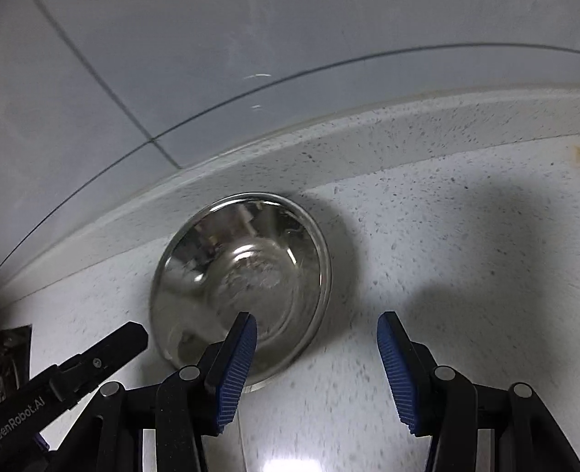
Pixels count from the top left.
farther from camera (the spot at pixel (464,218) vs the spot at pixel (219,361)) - the spot at pixel (464,218)
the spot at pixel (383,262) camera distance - 146 mm
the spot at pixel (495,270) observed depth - 119 mm
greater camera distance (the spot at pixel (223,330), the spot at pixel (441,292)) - the spot at pixel (223,330)
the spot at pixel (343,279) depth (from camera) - 151 mm
